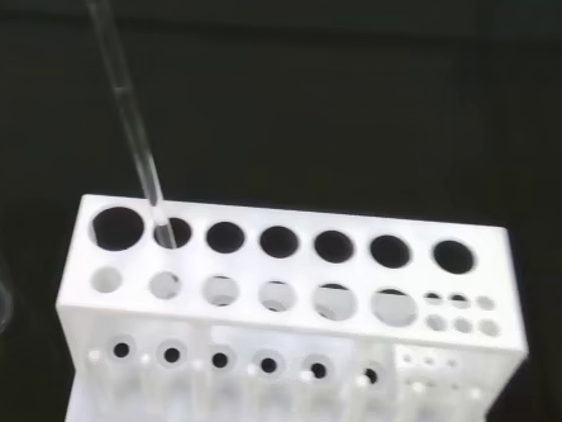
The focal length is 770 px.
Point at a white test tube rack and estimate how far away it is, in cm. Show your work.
Location: (294, 331)
Edges: (58, 313), (525, 351)
Apparent span = √((525 - 58)² + (351 - 313)²) = 469 px
Actual span ≈ 22.2 cm
Distance = focal length · actual span / apparent span = 770 · 22.2 / 469 = 36.4 cm
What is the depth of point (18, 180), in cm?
55.0
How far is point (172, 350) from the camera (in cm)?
45.4
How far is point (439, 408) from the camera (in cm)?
40.3
